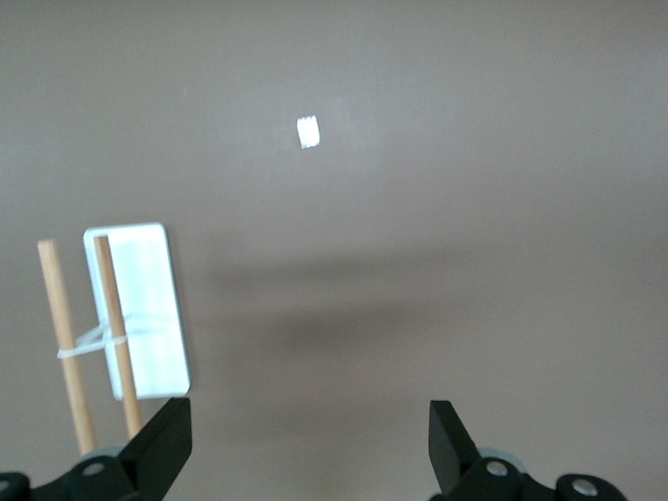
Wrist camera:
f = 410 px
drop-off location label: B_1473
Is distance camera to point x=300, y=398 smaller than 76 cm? yes
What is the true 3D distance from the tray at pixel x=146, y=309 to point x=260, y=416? about 22.0 cm
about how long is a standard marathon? a marathon is about 42.2 kilometres, or 26.2 miles.
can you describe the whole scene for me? a pale, rounded rectangular object sits on a mostly bare grey-brown surface, with two light wooden sticks tied together by a white band in front of it. a small bright white patch is near the top, and soft darker shadows fall across the middle. black gripper parts poke in at the bottom left and bottom right.
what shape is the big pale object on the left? a rectangle with rounded corners
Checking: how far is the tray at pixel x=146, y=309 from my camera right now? about 54.4 cm
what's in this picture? it shows a plain grey-brown surface with a pale rectangular object on the left, two wooden sticks in front of it, and black gripper parts along the bottom.
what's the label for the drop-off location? the drop-off location label is B_1473.
